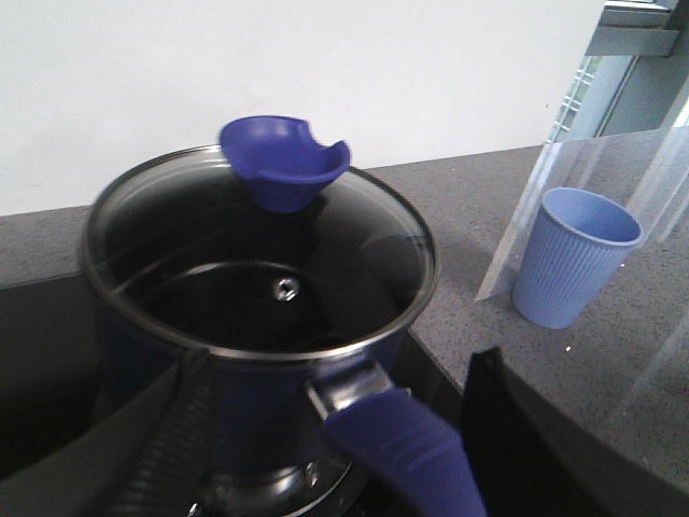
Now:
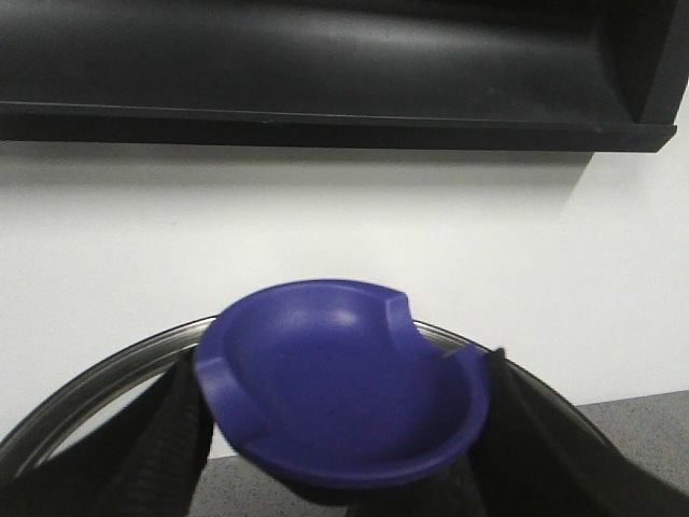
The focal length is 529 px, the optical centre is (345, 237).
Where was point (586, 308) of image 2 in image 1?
[380, 64]
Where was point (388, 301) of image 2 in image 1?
moved
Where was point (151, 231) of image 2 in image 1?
out of view
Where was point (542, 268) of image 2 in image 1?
[338, 14]
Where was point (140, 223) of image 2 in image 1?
out of view
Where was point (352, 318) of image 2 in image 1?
moved
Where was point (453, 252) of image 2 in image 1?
out of view
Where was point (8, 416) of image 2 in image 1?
out of view
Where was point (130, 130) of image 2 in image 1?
out of view
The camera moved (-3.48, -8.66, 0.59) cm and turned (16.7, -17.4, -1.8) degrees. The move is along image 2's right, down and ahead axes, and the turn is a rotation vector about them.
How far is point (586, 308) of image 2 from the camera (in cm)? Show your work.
In image 1: (380, 64)
Lens distortion: small
With the camera's turn undone = (380, 64) rotated by (-16.7, 17.4, 1.8) degrees = (548, 223)
Disparity in y = 223 - 308 = -85 px
Pixels from centre = 223 - 237 = -14 px
Depth = (focal length * move down - pixels from centre * move ahead) / disparity = (529 * (-8.66) - (-14) * 0.59) / (-85) = (-4581.14 - (-8.26)) / (-85) = -4572.88 / (-85) = 53.8 cm
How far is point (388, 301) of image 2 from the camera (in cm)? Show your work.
In image 1: it moved, so can't triangulate
Estimated depth: about 13.4 cm
